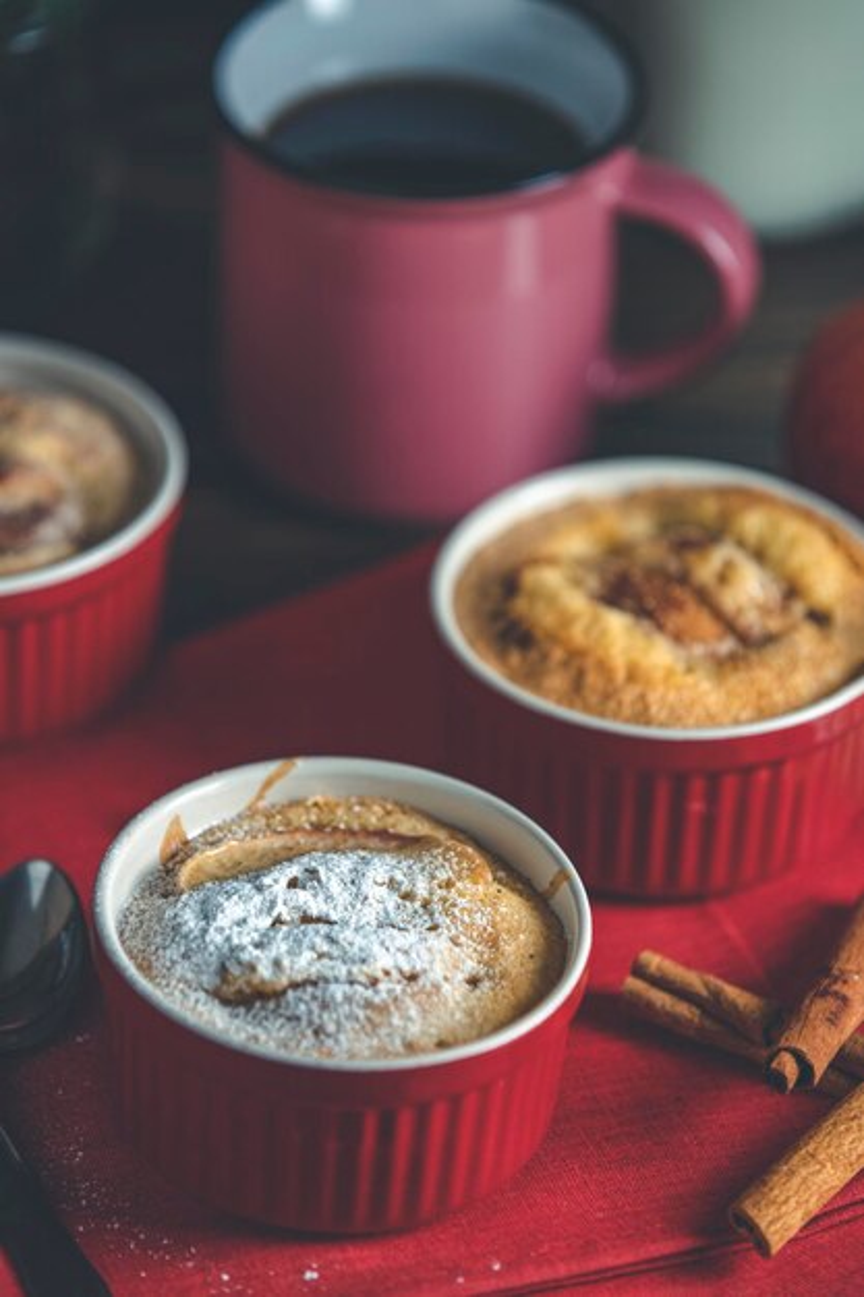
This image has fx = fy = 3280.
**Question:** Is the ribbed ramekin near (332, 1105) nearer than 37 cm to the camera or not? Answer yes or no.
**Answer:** no

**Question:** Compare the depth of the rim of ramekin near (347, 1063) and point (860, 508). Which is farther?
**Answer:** I'd go with point (860, 508).

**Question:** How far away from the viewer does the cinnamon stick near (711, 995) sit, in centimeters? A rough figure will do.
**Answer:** 65 cm, roughly.

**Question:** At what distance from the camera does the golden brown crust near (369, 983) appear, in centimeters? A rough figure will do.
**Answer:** 60 cm from the camera.

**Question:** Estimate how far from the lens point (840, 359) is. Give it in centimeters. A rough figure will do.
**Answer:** Its depth is about 77 cm.

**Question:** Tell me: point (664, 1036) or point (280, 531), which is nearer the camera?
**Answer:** Point (664, 1036), I think.

